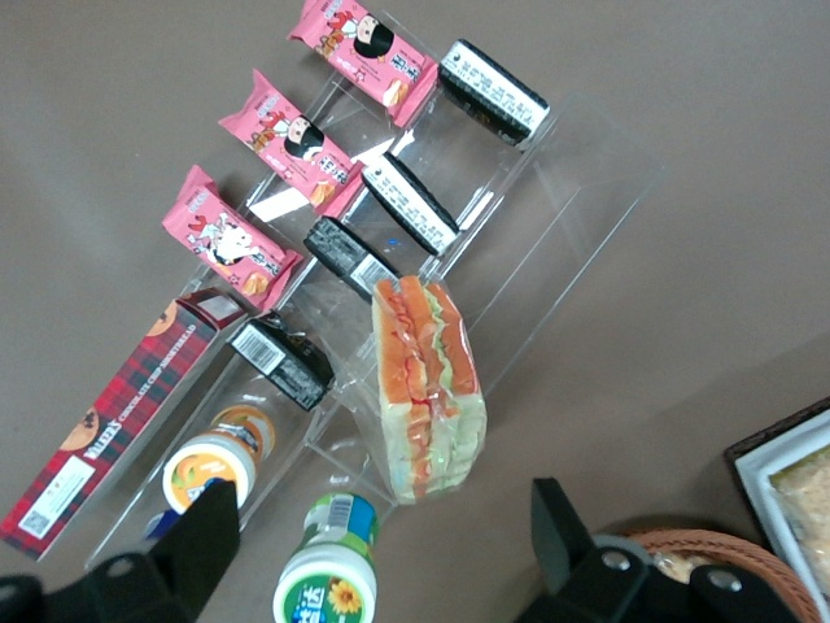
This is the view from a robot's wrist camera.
Q: Move the end effector until it points at the red plaid biscuit box at <191, 323> — how far in each direction, sideways and vertical? A rough figure will do. Use a full sentence.
A: In its own frame, the gripper should go toward the red plaid biscuit box at <191, 323> by 158 mm left and 18 mm up.
Q: What lateral offset separates the sandwich at <433, 414> from the gripper's fingertips? A rough figure will do. Use a full sentence.
A: Taken left-right from the claw, the sandwich at <433, 414> is located 15 mm right.
